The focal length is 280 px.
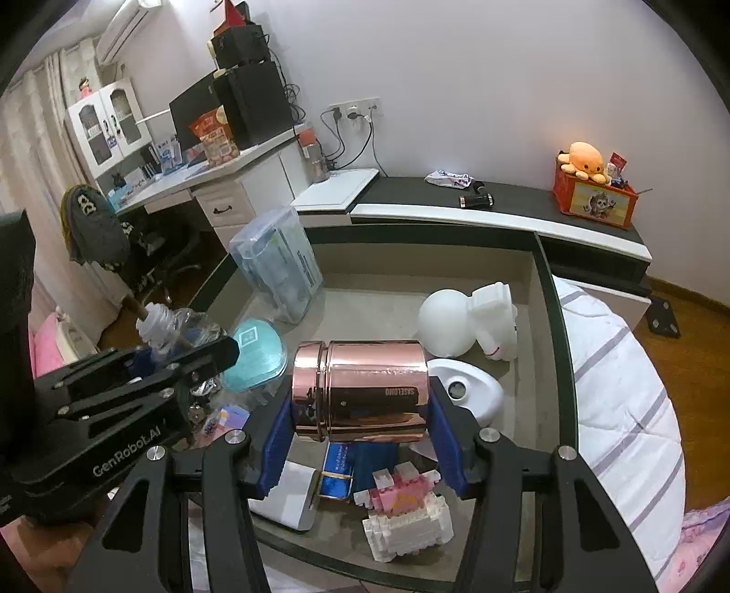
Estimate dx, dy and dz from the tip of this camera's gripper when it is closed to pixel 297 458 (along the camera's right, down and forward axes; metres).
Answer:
(-0.041, 0.059, 0.034)

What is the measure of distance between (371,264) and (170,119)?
2120 mm

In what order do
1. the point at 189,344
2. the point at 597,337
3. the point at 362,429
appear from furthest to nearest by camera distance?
1. the point at 597,337
2. the point at 189,344
3. the point at 362,429

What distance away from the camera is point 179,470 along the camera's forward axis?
6.0 centimetres

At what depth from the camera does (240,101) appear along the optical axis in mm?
785

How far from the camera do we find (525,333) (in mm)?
190

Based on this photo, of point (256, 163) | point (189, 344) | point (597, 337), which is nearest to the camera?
point (189, 344)

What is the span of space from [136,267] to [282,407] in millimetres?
1870

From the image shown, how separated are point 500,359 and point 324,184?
1199mm

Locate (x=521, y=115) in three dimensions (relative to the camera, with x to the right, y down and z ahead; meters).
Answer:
(0.622, -0.756, 0.746)

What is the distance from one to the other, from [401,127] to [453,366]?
119.2 cm

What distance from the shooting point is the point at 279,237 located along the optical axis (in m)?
0.204

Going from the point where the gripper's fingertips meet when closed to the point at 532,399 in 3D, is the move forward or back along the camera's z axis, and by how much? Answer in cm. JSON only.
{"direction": "forward", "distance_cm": 2.6}

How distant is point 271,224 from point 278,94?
117.7 cm

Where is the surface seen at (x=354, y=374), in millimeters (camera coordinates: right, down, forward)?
(-2, 20, 91)

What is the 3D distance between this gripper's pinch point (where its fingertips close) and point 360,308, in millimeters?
119

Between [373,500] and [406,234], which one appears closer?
[373,500]

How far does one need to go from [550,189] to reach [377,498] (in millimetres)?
1293

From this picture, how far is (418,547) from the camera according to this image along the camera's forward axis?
0.098 m

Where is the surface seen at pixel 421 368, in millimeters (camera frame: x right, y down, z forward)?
(21, 19, 93)

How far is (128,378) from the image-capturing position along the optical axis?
117mm

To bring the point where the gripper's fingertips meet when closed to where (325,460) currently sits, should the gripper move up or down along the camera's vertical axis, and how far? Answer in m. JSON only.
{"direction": "down", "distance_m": 0.049}

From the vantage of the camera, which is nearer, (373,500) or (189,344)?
(373,500)

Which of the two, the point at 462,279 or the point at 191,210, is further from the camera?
the point at 191,210

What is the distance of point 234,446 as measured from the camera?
7.0 cm

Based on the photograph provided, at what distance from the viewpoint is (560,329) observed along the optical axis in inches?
5.15

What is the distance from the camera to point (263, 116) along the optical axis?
90.5 cm
